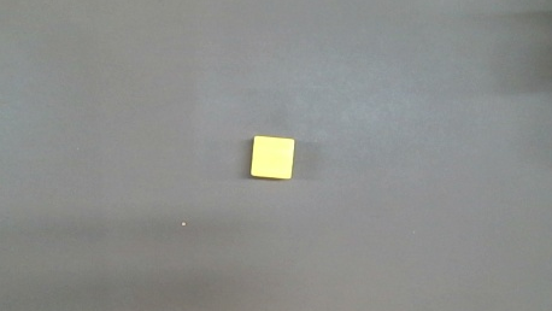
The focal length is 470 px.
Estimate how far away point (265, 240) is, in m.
0.632
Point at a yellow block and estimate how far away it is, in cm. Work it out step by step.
Pixel: (272, 152)
Endpoints: (252, 155), (293, 159)
Apparent span = √((293 - 252)² + (159 - 155)²) = 41 px
Physical span ≈ 5.0 cm
Distance from the camera = focal length · physical span / apparent span = 470 · 5.0 / 41 = 57.3 cm
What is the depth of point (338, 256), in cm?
63.3
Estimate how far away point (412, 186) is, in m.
0.621
